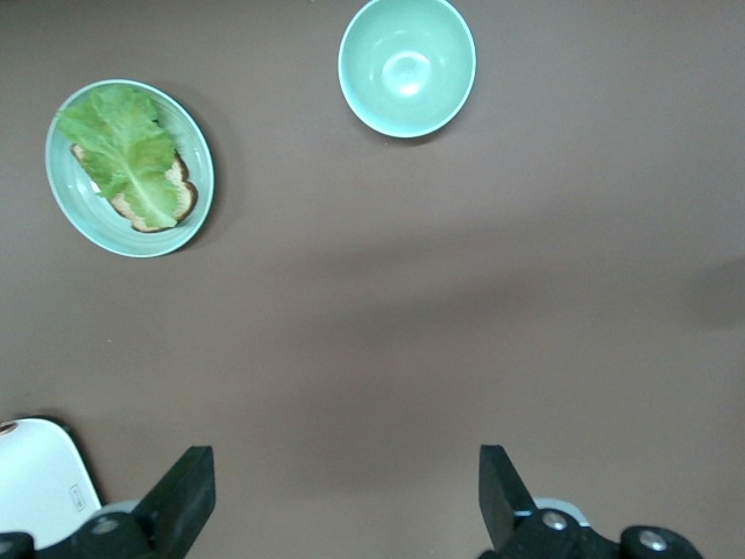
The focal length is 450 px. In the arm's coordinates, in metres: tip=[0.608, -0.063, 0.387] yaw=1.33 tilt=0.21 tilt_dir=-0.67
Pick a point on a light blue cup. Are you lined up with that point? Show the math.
Light blue cup: at (408, 52)
Where the gripper would land: (396, 246)
Offset right in the picture ≈ 0.014 m
Offset up in the picture ≈ 0.208 m
Picture right, in the arm's axes = (cos(yaw), sin(yaw)) = (cos(1.33), sin(1.33)) = (0.238, 0.971)
Picture up, in the arm's axes = (-sin(yaw), cos(yaw)) = (-0.971, 0.238)
Move = offset right × picture right + offset up × picture up = 0.014 × (0.238, 0.971) + 0.208 × (-0.971, 0.238) = (-0.199, 0.063) m
New position = tip + move = (0.608, -0.063) + (-0.199, 0.063) = (0.409, 0.000) m
Distance to move = √((-0.199)² + 0.063²) = 0.209 m
Lined up (within 0.02 m)? 0.209 ≥ 0.02, so no
